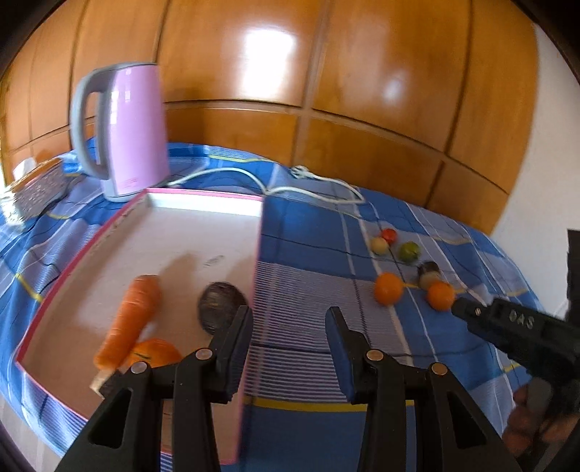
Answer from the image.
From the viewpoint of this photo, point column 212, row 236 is 260mm away.
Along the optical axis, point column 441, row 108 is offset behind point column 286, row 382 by 225mm.
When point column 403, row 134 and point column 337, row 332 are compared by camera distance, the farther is point column 403, row 134.
